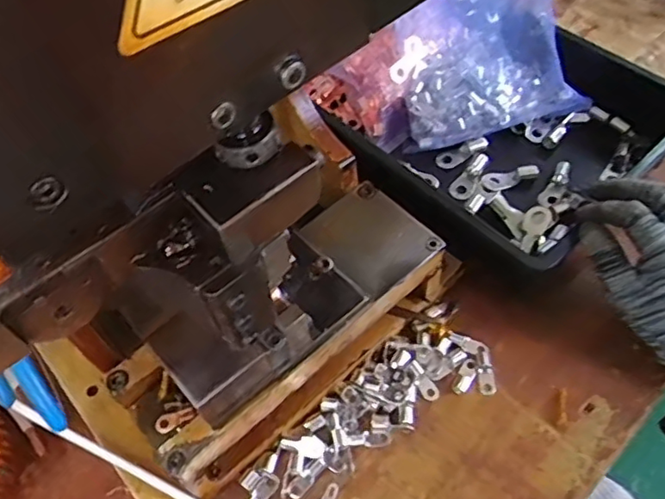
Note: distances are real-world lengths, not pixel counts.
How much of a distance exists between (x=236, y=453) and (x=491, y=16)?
0.458m

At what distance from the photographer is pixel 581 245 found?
0.447 m

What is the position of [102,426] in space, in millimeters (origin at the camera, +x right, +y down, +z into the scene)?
(-175, 135, 455)

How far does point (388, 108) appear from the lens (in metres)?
0.587

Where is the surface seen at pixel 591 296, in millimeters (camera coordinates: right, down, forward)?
(208, 38, 481)

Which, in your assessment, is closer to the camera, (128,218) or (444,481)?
(128,218)

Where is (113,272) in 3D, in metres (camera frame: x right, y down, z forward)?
(-0.101, 0.010, 0.275)

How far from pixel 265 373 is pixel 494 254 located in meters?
0.208

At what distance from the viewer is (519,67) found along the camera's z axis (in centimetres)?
59.1

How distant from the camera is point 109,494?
43.7 centimetres

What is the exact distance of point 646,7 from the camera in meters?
0.680

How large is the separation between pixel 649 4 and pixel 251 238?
0.632m

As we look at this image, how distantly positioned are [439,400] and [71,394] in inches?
11.15

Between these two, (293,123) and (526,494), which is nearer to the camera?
(526,494)

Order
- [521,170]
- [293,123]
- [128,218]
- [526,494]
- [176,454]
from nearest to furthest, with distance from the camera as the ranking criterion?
[128,218] → [176,454] → [526,494] → [293,123] → [521,170]

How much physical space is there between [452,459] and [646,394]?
0.154 metres

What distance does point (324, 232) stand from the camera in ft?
1.453

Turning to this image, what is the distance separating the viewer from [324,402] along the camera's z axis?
17.88 inches

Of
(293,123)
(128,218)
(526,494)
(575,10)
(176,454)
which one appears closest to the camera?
(128,218)

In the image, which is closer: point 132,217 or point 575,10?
point 132,217

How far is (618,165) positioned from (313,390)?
1.139 feet

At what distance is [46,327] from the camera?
279 millimetres

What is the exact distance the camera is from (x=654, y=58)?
2.108ft
